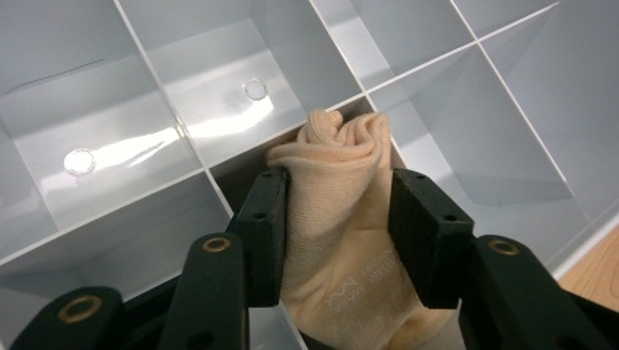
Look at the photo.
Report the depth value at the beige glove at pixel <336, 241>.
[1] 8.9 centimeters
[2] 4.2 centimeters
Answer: [1] 8.9 centimeters
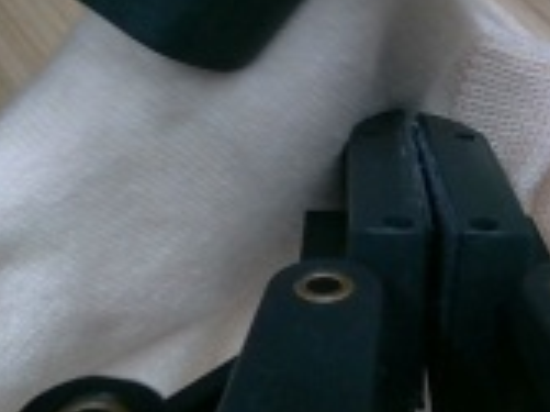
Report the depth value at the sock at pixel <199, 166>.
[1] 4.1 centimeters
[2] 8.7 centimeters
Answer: [2] 8.7 centimeters
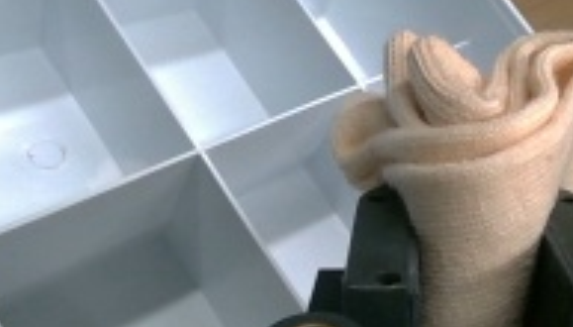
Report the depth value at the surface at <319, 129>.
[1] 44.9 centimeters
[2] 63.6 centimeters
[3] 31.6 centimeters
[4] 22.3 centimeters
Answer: [4] 22.3 centimeters
